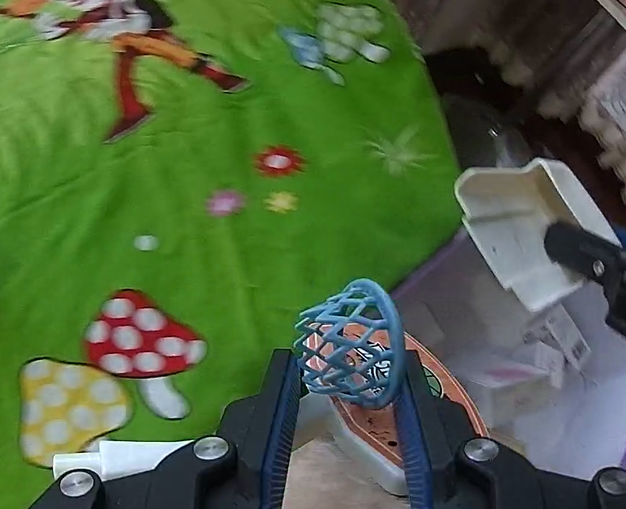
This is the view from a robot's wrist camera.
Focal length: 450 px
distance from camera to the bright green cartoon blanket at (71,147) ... 25.7 cm
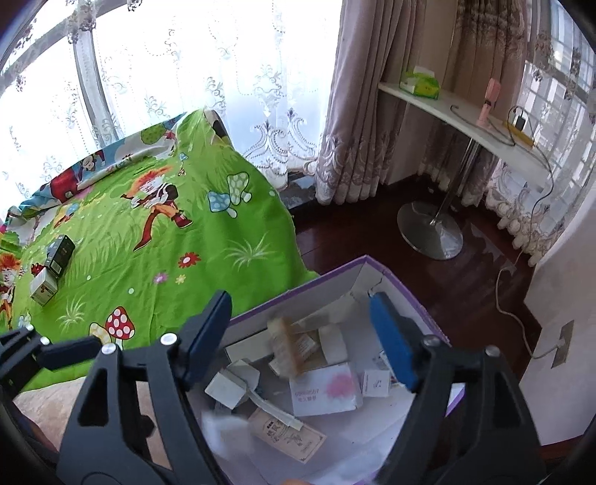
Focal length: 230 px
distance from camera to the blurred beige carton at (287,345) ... 27.3 cm
